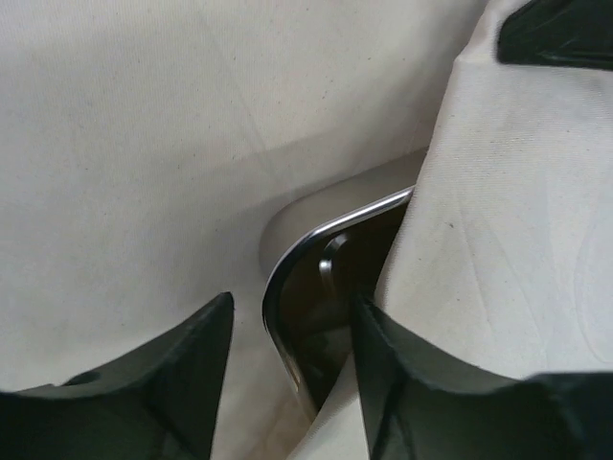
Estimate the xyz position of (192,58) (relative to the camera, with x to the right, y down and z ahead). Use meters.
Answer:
(-0.042, -0.060, 0.127)

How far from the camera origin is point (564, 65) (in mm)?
129

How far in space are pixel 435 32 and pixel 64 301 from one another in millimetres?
183

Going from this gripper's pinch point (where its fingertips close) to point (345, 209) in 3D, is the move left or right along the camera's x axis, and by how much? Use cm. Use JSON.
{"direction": "right", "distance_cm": 1.9}

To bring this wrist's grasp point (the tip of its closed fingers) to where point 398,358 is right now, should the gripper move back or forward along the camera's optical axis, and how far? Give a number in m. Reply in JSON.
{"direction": "back", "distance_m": 0.069}

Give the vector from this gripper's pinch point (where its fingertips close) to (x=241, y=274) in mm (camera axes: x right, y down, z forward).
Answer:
(-23, -6, 17)

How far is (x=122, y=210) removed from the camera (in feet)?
0.454

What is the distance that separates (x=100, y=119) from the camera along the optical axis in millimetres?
125

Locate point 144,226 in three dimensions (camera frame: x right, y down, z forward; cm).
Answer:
(-6.5, -0.2, 14.3)

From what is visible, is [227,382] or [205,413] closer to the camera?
[205,413]

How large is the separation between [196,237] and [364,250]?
2.73 inches

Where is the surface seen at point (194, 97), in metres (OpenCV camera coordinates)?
(-0.042, -0.048, 0.132)

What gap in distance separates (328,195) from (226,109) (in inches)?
1.98

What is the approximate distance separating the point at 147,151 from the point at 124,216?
0.086 ft

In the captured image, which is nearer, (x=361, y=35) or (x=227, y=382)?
(x=361, y=35)

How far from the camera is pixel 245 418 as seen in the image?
0.198 m

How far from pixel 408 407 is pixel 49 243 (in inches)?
5.35

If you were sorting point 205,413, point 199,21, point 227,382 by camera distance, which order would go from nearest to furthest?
1. point 205,413
2. point 199,21
3. point 227,382

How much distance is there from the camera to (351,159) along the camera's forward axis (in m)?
0.161

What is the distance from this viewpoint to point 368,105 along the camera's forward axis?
15.5 centimetres

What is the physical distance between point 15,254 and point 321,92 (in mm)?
127

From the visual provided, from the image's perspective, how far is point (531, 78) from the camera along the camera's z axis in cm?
13.5

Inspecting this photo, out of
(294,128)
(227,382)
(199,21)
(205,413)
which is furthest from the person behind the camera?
(227,382)

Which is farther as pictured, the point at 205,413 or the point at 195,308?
the point at 195,308

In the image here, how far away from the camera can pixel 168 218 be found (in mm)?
145

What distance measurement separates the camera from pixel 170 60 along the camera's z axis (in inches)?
4.94

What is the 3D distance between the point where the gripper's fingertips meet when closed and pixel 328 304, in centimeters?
2.0
